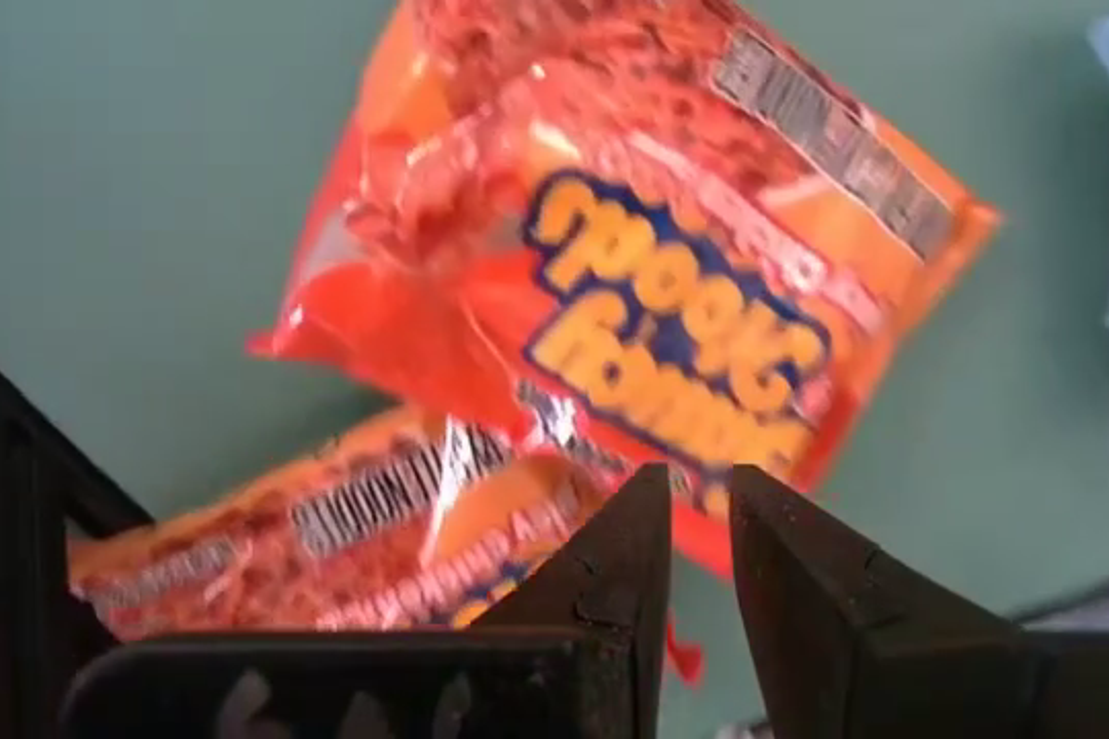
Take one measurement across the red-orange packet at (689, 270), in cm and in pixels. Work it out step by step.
Real size ≈ 13.1 cm
Edges: (356, 110), (885, 365)
Size in the image = sqrt((885 - 356)^2 + (365 - 110)^2) = 587 px
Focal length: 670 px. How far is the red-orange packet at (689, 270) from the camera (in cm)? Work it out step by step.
Distance = focal length * real size / size in the image = 670 * 13.1 / 587 = 15.0 cm
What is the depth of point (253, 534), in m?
0.175
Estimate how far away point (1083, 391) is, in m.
0.206
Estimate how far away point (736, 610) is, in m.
0.239
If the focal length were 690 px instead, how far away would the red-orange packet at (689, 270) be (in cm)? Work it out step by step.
Distance = focal length * real size / size in the image = 690 * 13.1 / 587 = 15.4 cm
